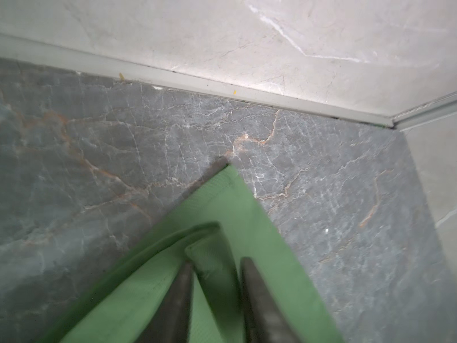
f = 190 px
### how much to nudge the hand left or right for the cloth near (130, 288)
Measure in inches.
left 2.4 inches

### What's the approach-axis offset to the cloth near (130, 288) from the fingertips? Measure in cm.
2.1 centimetres

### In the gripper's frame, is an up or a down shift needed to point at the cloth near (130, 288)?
down

